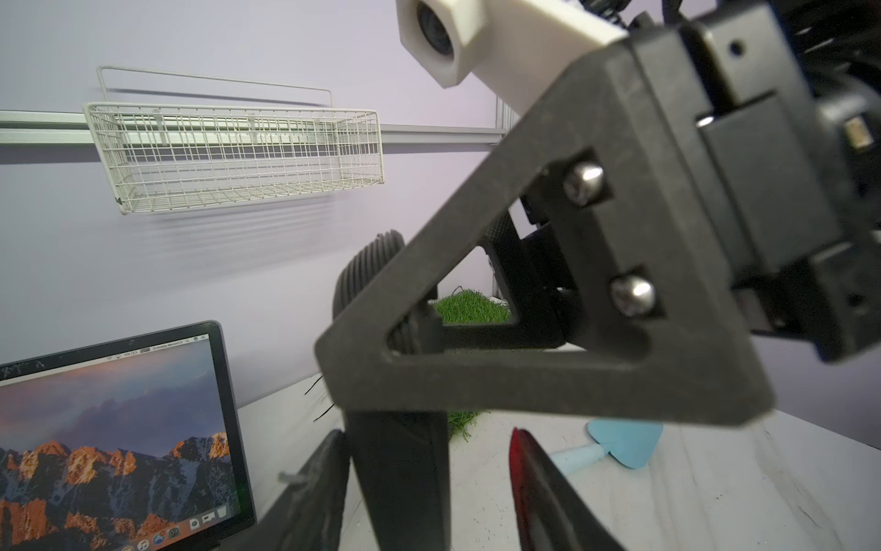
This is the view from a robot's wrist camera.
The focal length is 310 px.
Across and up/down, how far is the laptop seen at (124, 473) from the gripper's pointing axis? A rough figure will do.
29 centimetres to the left, 19 centimetres down

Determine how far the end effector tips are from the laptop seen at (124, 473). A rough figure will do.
roughly 36 centimetres

